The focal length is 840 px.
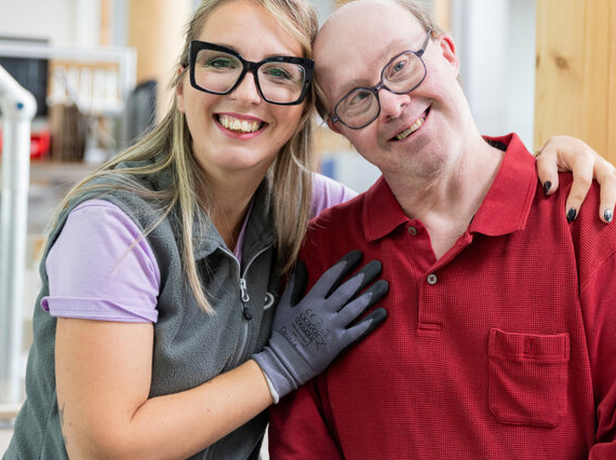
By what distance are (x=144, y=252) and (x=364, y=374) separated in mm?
420

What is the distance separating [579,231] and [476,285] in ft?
0.59

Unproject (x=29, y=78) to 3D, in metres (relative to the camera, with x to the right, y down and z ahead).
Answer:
(-1.51, -0.82, 4.60)

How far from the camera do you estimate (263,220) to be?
5.01ft

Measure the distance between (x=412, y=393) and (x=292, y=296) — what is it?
29 cm

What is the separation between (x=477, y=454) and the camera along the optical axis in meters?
1.31

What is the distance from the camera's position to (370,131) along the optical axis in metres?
1.40

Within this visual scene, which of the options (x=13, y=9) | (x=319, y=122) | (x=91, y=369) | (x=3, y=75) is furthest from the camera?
(x=13, y=9)

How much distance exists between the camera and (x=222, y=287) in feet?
4.62

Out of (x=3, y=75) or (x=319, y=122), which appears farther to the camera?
(x=3, y=75)

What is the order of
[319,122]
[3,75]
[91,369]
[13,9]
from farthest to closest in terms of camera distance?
[13,9] > [3,75] > [319,122] > [91,369]

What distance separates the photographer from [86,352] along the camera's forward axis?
1.22 m

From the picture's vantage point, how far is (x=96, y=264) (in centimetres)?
124

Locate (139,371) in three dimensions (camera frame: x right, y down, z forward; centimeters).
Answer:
(-25, 21, 125)

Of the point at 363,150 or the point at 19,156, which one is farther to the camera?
the point at 19,156

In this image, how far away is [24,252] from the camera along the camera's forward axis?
2190 mm

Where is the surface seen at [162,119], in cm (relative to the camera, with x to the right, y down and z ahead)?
(-26, -20, 152)

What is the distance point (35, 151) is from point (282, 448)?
148 inches

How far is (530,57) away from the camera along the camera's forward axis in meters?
9.07

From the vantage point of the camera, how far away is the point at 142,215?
4.32ft

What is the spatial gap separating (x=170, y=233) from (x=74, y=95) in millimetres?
3885

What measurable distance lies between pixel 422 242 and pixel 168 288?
42 centimetres
